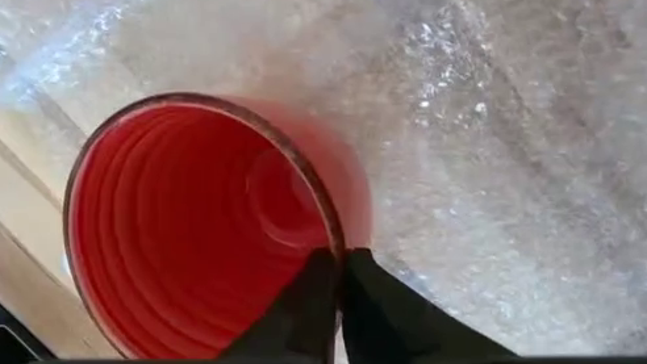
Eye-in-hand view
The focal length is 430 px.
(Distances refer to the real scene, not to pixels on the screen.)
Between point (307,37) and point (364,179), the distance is 71 mm.
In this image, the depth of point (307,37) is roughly 195 mm.
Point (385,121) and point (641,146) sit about 112 mm from each other.
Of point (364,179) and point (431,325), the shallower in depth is point (431,325).
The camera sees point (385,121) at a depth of 202 mm.
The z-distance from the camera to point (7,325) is 257 mm.
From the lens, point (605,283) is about 214 mm away.
